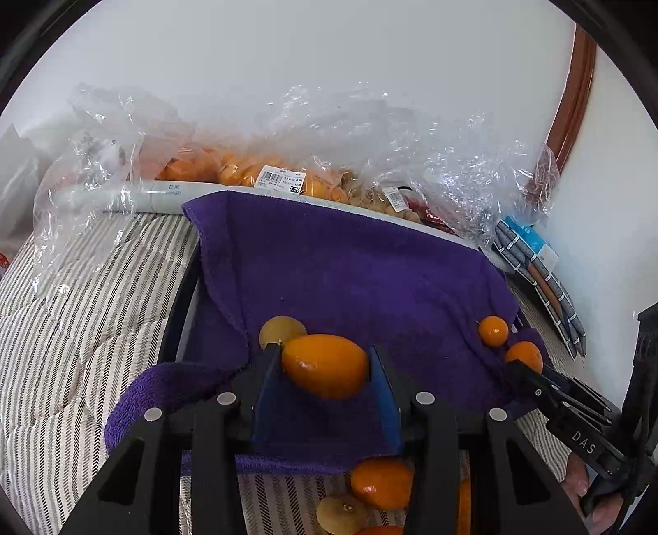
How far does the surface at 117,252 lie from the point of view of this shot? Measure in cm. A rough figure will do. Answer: Roughly 17 centimetres.
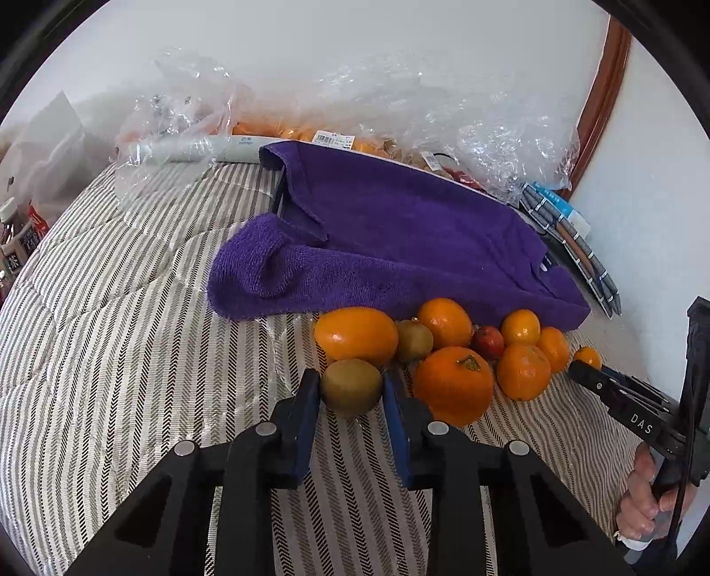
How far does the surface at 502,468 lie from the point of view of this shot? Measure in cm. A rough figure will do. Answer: Roughly 6 centimetres.
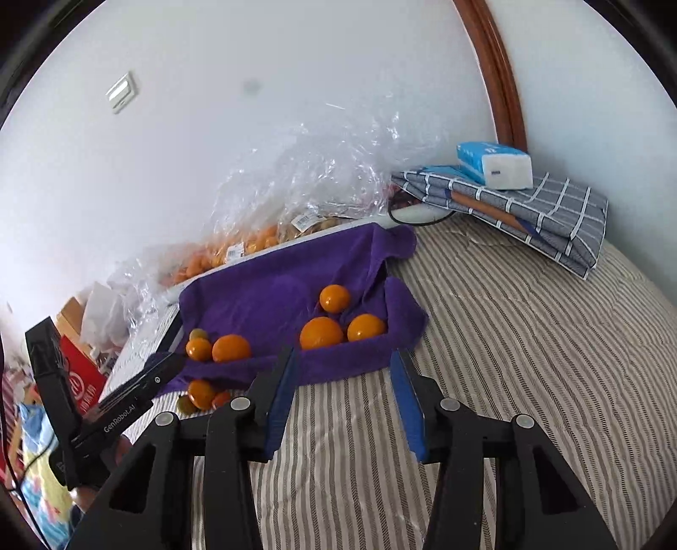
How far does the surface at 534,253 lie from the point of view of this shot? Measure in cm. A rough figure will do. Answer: Roughly 26 centimetres.
